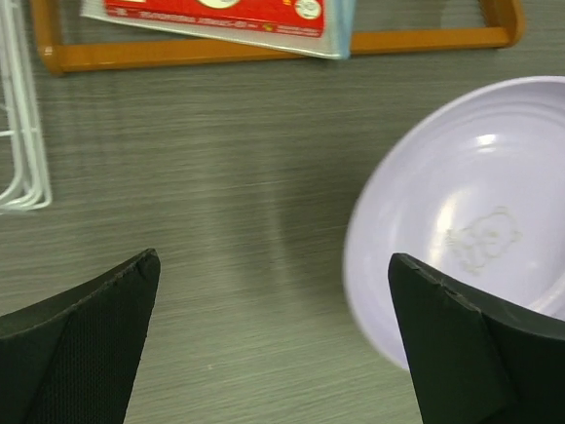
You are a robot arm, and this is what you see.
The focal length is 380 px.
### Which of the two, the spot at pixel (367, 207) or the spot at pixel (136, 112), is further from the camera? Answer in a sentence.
Of the spot at pixel (367, 207) and the spot at pixel (136, 112), the one sitting further away is the spot at pixel (136, 112).

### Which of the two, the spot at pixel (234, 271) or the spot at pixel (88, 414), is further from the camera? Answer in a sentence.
Of the spot at pixel (234, 271) and the spot at pixel (88, 414), the one sitting further away is the spot at pixel (234, 271).

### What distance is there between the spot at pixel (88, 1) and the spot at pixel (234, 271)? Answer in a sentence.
The distance separating the spot at pixel (88, 1) and the spot at pixel (234, 271) is roughly 27.0 cm.

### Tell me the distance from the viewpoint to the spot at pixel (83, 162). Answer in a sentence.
The z-distance from the camera to the spot at pixel (83, 162) is 33.1 cm.

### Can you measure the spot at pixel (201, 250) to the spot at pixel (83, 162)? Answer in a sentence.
In the real scene, the spot at pixel (201, 250) and the spot at pixel (83, 162) are separated by 12.7 cm, point to point.

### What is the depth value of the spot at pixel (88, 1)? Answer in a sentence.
The distance from the camera to the spot at pixel (88, 1) is 33.5 cm.

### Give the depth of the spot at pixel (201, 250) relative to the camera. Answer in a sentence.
The estimated depth of the spot at pixel (201, 250) from the camera is 34.0 cm.

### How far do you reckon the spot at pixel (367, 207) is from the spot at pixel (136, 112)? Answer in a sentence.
Taking depth into account, the spot at pixel (367, 207) and the spot at pixel (136, 112) are 23.9 cm apart.

